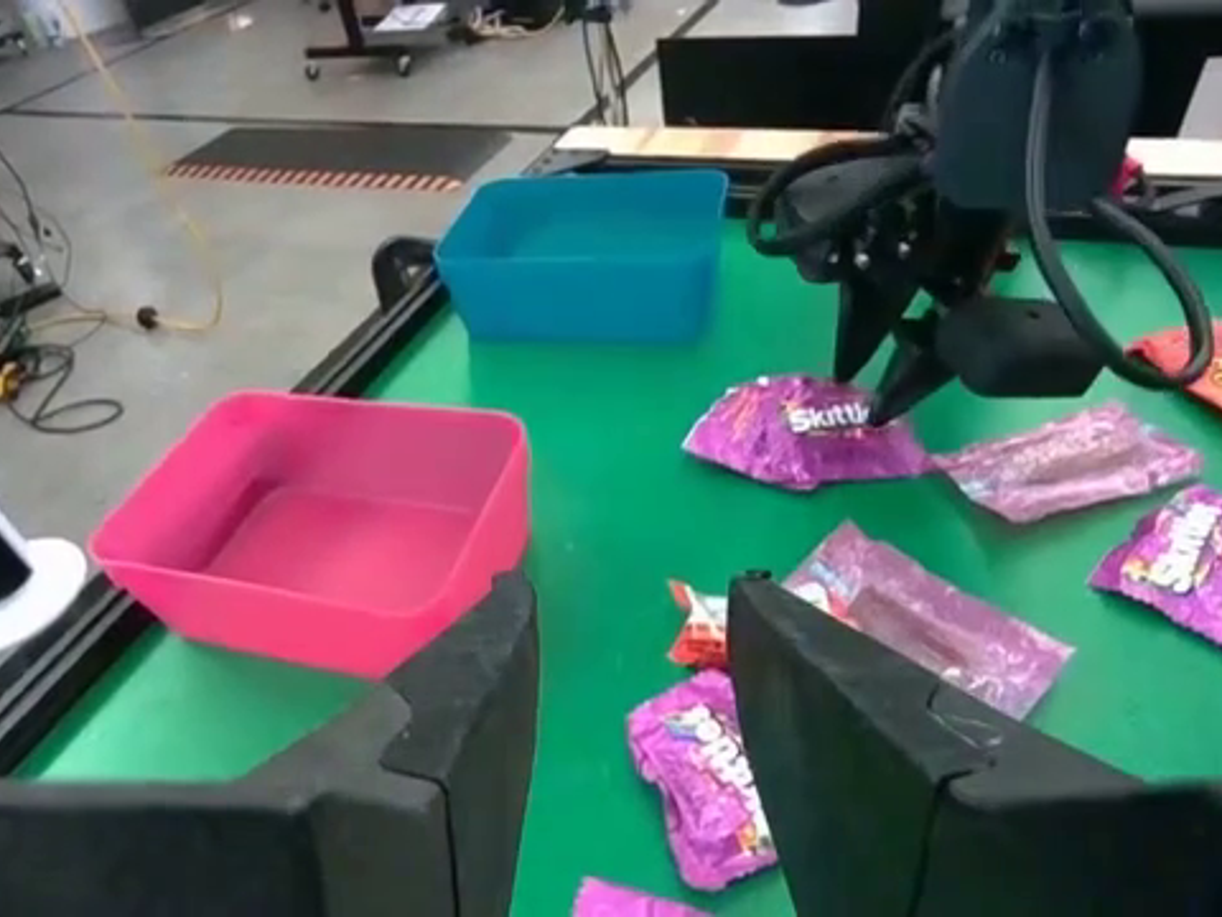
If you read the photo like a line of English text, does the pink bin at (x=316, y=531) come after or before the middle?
before
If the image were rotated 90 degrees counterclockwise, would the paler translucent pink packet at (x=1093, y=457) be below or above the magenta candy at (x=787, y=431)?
above
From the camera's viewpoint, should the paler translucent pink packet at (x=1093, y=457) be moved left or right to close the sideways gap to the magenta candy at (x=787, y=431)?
left
